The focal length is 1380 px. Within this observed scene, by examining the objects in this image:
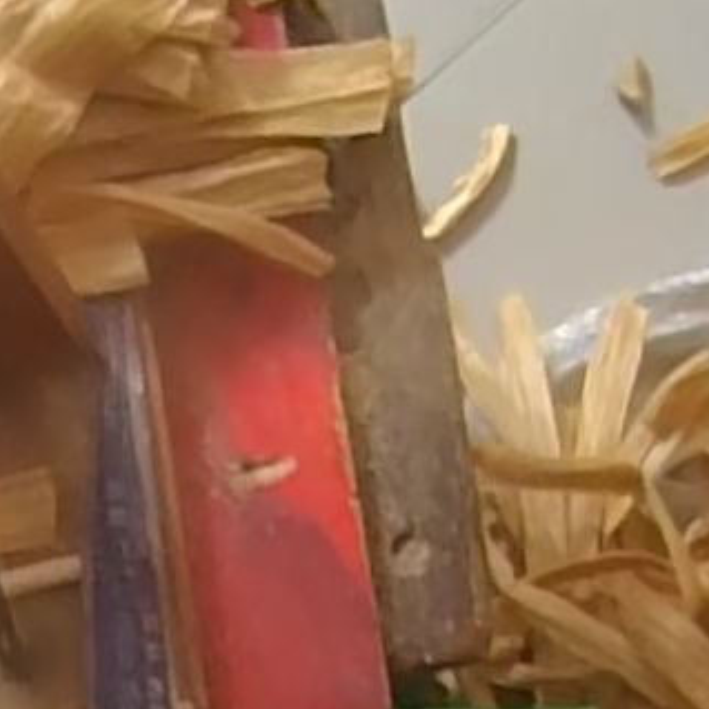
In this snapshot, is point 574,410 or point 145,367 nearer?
point 145,367

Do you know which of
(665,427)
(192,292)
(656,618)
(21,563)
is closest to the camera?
(21,563)

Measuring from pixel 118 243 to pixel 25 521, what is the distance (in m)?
0.069

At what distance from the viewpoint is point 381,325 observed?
35.6cm

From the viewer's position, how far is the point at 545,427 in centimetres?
64.1

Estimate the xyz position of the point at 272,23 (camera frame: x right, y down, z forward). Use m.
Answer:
(-0.022, -0.090, 0.379)

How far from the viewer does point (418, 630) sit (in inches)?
13.05

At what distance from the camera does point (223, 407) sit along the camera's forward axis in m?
0.336

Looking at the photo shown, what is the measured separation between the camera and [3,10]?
1.046 ft

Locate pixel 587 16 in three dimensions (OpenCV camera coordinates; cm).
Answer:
(14.5, -21.0, 87.3)

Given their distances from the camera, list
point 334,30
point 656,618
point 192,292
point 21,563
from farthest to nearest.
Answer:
point 656,618 → point 334,30 → point 192,292 → point 21,563

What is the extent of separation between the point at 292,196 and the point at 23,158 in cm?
6.9

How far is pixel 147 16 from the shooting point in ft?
1.082

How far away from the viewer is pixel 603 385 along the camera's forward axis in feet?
2.200

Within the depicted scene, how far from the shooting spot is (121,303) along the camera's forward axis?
1.076ft

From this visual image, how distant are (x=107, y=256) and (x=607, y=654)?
311 mm

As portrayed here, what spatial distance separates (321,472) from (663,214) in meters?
0.573

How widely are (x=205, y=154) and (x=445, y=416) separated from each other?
0.292 ft

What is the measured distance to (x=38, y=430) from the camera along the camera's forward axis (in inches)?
12.40

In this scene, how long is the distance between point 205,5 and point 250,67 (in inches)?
0.83

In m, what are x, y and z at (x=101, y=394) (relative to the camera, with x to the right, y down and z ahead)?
(-0.058, 0.009, 0.316)

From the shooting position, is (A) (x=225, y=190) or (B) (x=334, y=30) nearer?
(A) (x=225, y=190)

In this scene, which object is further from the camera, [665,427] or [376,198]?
[665,427]
